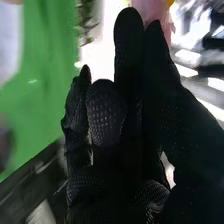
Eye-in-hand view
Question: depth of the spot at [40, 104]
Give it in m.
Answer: 1.22 m

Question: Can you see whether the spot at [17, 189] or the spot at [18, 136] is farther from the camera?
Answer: The spot at [17, 189]

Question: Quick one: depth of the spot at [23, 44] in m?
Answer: 0.98 m

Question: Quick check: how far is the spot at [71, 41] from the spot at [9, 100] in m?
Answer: 0.66 m

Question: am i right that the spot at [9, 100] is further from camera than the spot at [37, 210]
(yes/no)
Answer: No

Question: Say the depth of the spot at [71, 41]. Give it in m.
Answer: 1.22 m

